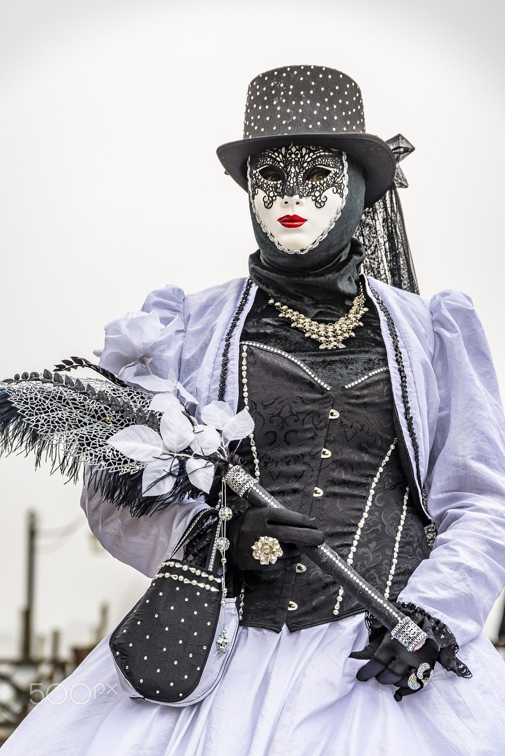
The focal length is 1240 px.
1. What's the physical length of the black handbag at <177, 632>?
Probably 27.3 cm.
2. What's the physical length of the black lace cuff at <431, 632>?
Probably 17.5 cm.
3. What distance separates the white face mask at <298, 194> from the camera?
It's about 204.3 cm away.
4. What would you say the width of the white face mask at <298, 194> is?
roughly 16.2 cm
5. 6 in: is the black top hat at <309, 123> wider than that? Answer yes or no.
yes
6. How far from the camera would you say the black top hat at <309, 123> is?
Approximately 205.9 cm.
